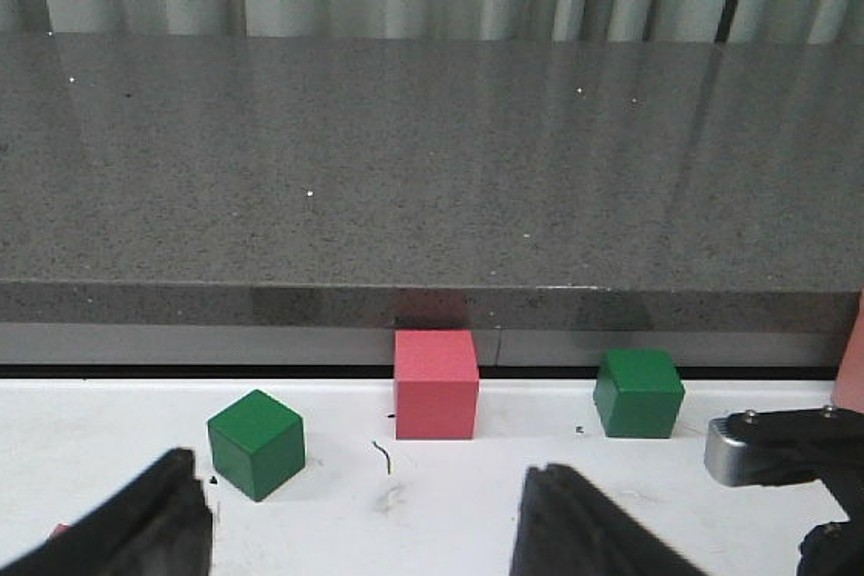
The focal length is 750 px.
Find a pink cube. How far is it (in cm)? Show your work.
Location: (435, 370)
Opposite edges: (436, 330), (436, 438)
Size in the image = 438 - 330 = 108 px
Actual size ≈ 8.2 cm
Distance = focal length · actual size / size in the image = 750 · 8.2 / 108 = 56.9 cm
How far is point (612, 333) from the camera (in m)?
0.598
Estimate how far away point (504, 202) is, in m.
0.676
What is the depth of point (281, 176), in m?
0.713
